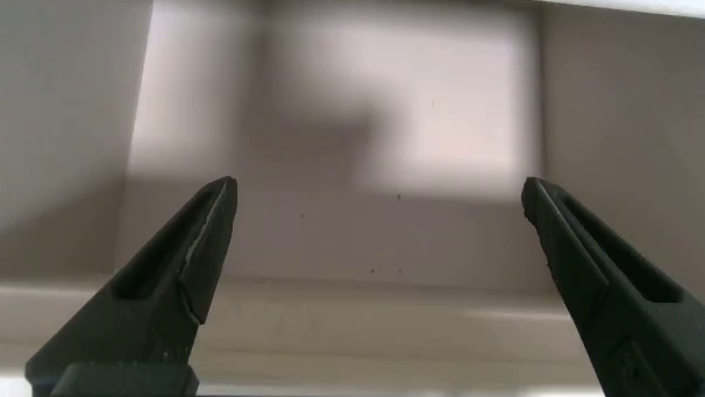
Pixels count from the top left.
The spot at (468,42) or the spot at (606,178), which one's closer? The spot at (606,178)
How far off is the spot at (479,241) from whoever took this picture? 0.30 m
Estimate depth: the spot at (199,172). 0.29 m
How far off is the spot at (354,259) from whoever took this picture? 0.30 m
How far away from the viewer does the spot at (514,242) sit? 0.30 m
